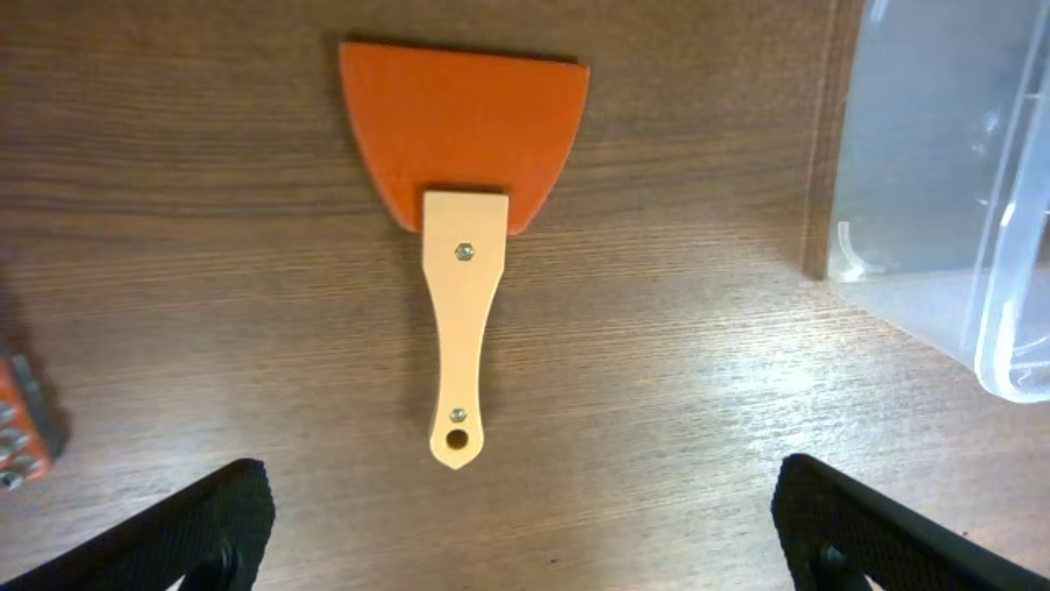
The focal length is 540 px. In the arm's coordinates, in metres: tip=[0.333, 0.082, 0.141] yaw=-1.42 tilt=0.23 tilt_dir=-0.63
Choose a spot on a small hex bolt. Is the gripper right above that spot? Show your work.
Small hex bolt: at (465, 251)
Where the gripper would land: (471, 285)
Gap right in the image ≈ -0.003 m
Gap up in the image ≈ 0.015 m
Image right, in the arm's axes = (cos(yaw), sin(yaw)) = (cos(-1.42), sin(-1.42)) = (0.150, -0.989)
Image up, in the arm's axes = (-sin(yaw), cos(yaw)) = (0.989, 0.150)
Move = gap right × image right + gap up × image up = -0.003 × (0.150, -0.989) + 0.015 × (0.989, 0.150) = (0.014, 0.005) m
Goal = tip + move = (0.333, 0.082) + (0.014, 0.005) = (0.347, 0.087) m
Length of the move = √(0.014² + 0.005²) = 0.015 m
Lined up (within 0.02 m)? 0.015 < 0.02, so yes
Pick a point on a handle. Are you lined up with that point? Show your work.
Handle: at (465, 215)
Where the gripper would land: (471, 285)
Gap right in the image ≈ -0.002 m
Gap up in the image ≈ 0.029 m
Image right, in the arm's axes = (cos(yaw), sin(yaw)) = (cos(-1.42), sin(-1.42)) = (0.150, -0.989)
Image up, in the arm's axes = (-sin(yaw), cos(yaw)) = (0.989, 0.150)
Move = gap right × image right + gap up × image up = -0.002 × (0.150, -0.989) + 0.029 × (0.989, 0.150) = (0.028, 0.006) m
Goal = tip + move = (0.333, 0.082) + (0.028, 0.006) = (0.361, 0.088) m
Length of the move = √(0.028² + 0.006²) = 0.029 m
Lined up (within 0.02 m)? 0.029 ≥ 0.02, so no
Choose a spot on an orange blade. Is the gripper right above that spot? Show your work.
Orange blade: at (465, 117)
Where the gripper would land: (471, 285)
Gap right in the image ≈ -0.001 m
Gap up in the image ≈ 0.067 m
Image right, in the arm's axes = (cos(yaw), sin(yaw)) = (cos(-1.42), sin(-1.42)) = (0.150, -0.989)
Image up, in the arm's axes = (-sin(yaw), cos(yaw)) = (0.989, 0.150)
Move = gap right × image right + gap up × image up = -0.001 × (0.150, -0.989) + 0.067 × (0.989, 0.150) = (0.066, 0.011) m
Goal = tip + move = (0.333, 0.082) + (0.066, 0.011) = (0.399, 0.093) m
Length of the move = √(0.066² + 0.011²) = 0.067 m
Lined up (within 0.02 m)? 0.067 ≥ 0.02, so no
